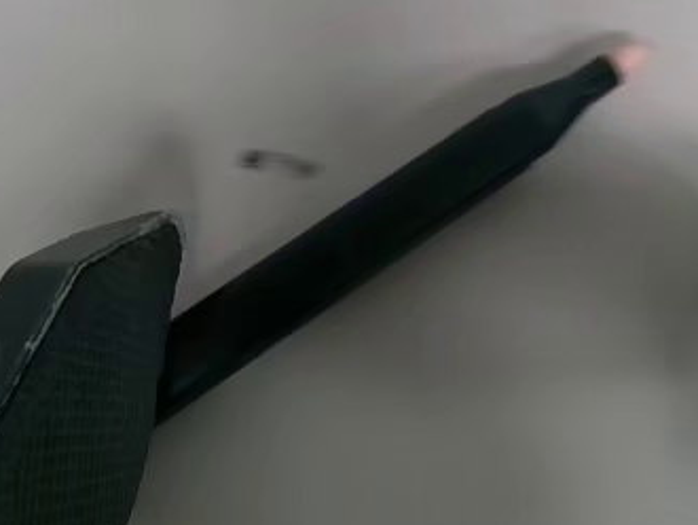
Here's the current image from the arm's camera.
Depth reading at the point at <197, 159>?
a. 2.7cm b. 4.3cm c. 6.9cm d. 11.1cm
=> d.
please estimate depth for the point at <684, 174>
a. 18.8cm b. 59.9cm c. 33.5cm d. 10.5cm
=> d.
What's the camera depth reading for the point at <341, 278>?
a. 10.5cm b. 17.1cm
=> a.
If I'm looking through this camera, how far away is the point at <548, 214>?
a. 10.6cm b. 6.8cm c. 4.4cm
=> a.
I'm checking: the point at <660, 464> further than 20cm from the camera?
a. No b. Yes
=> a.
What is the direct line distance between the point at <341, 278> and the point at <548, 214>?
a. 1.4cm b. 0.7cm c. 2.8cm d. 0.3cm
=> c.
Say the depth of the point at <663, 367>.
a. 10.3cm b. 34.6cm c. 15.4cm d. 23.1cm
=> a.
